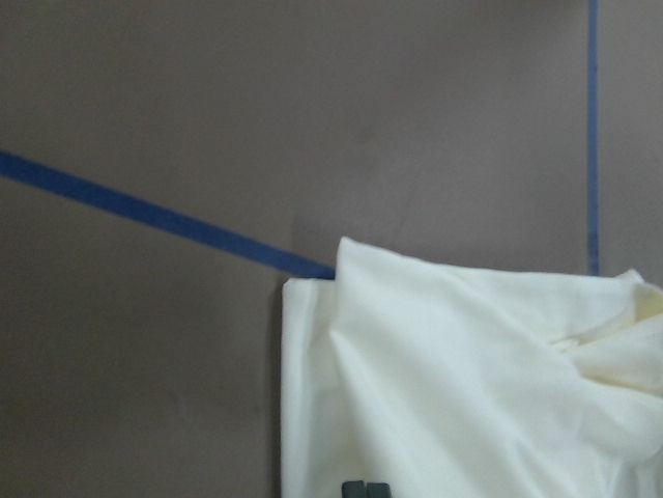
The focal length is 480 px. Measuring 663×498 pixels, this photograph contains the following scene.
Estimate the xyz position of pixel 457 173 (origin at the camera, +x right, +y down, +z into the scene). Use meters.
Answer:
(0.074, -0.046, 0.284)

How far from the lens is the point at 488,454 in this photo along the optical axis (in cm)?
23.3

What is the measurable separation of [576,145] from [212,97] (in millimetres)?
255

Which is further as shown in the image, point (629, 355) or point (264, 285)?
point (629, 355)

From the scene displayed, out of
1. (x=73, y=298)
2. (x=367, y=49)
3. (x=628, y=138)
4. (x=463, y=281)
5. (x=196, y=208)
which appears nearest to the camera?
(x=73, y=298)

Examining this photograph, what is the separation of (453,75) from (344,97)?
0.085 m

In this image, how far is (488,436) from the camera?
23.4 cm

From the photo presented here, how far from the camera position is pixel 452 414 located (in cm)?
23.1

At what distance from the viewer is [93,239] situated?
0.188m

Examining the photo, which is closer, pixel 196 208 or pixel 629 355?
pixel 196 208

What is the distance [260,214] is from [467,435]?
14.5 centimetres

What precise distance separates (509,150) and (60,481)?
0.290 meters

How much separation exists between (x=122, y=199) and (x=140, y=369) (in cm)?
6.9

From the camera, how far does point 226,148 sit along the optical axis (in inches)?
8.86

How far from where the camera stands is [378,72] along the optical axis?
278mm

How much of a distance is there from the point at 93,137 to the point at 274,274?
9.4 centimetres

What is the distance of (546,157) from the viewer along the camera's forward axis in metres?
0.323

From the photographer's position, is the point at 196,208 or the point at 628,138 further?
the point at 628,138

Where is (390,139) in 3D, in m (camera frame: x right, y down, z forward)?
(0.032, -0.062, 0.268)

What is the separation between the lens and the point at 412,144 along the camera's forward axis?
0.275 meters

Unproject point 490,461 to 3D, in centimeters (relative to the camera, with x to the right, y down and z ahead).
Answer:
(7.7, 10.1, 23.3)

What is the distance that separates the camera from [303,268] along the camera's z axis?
226mm

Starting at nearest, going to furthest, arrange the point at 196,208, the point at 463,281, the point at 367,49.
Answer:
the point at 196,208, the point at 463,281, the point at 367,49
